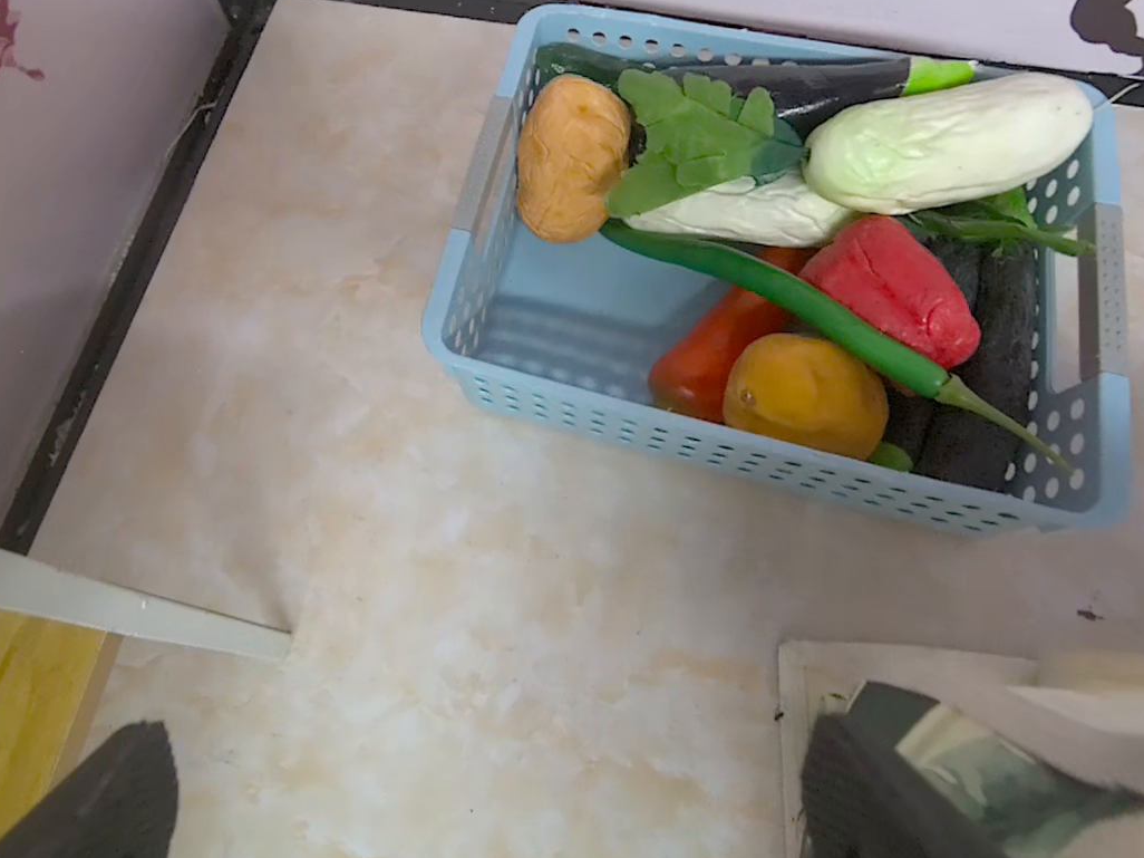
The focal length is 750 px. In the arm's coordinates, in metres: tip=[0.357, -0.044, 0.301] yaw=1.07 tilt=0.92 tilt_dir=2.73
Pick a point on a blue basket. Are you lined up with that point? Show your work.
Blue basket: at (548, 323)
Going straight down, the gripper lands at: (544, 739)
Gap right in the image ≈ 0.010 m
Gap up in the image ≈ 0.202 m
Image right, in the arm's axes = (cos(yaw), sin(yaw)) = (cos(1.07), sin(1.07)) = (0.480, 0.877)
Image up, in the arm's axes = (-sin(yaw), cos(yaw)) = (-0.877, 0.480)
Move = gap right × image right + gap up × image up = 0.010 × (0.480, 0.877) + 0.202 × (-0.877, 0.480) = (-0.172, 0.106) m
New position = tip + move = (0.357, -0.044) + (-0.172, 0.106) = (0.185, 0.062) m
Distance to move = √((-0.172)² + 0.106²) = 0.202 m
Lined up (within 0.02 m)? 0.202 ≥ 0.02, so no
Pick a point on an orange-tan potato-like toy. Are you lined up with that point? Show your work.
Orange-tan potato-like toy: at (570, 160)
Going straight down, the gripper lands at: (544, 739)
Gap right in the image ≈ 0.027 m
Gap up in the image ≈ 0.257 m
Image right, in the arm's axes = (cos(yaw), sin(yaw)) = (cos(1.07), sin(1.07)) = (0.480, 0.877)
Image up, in the arm's axes = (-sin(yaw), cos(yaw)) = (-0.877, 0.480)
Move = gap right × image right + gap up × image up = 0.027 × (0.480, 0.877) + 0.257 × (-0.877, 0.480) = (-0.212, 0.147) m
New position = tip + move = (0.357, -0.044) + (-0.212, 0.147) = (0.145, 0.103) m
Distance to move = √((-0.212)² + 0.147²) = 0.258 m
Lined up (within 0.02 m)? 0.258 ≥ 0.02, so no
